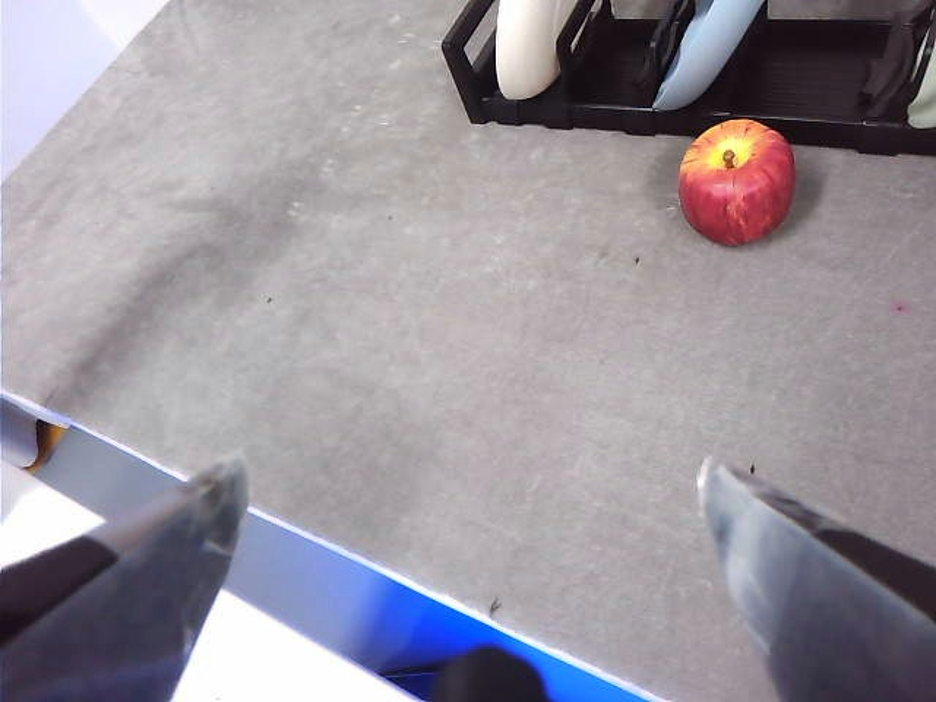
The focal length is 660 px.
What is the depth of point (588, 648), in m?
0.346
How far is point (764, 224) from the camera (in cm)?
40.8
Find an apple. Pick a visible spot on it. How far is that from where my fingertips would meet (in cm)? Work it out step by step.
Where the fingertips would meet: at (479, 476), depth: about 13.4 cm
Apple: at (736, 171), depth: about 39.4 cm
Ahead = object depth - fingertip depth = 39.4 - 13.4 = 26.0 cm
Right of the fingertips: about 15.3 cm
Down from the fingertips: about -13.1 cm
Distance = sqrt(ahead^2 + right^2 + down^2) = sqrt(26.0^2 + 15.3^2 + (-13.1)^2) = 32.9 cm
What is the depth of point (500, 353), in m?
0.454
